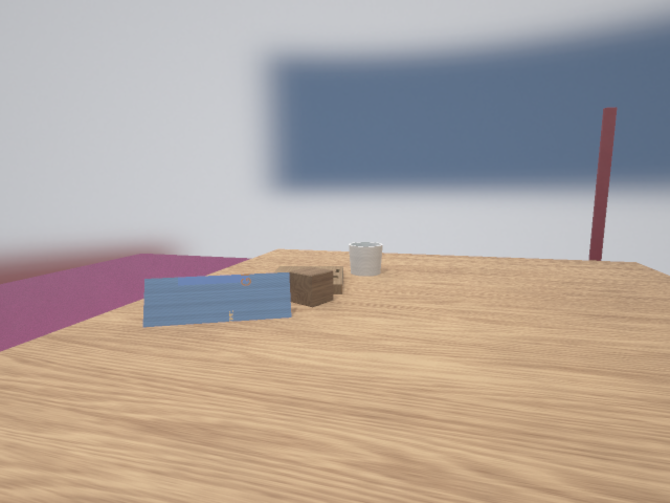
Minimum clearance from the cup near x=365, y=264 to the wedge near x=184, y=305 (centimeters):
20 cm
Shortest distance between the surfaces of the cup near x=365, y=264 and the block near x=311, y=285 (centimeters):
13 cm
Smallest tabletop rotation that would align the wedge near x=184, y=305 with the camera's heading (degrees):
80 deg
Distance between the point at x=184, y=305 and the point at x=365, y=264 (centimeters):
30 cm
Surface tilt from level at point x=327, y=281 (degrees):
90 deg
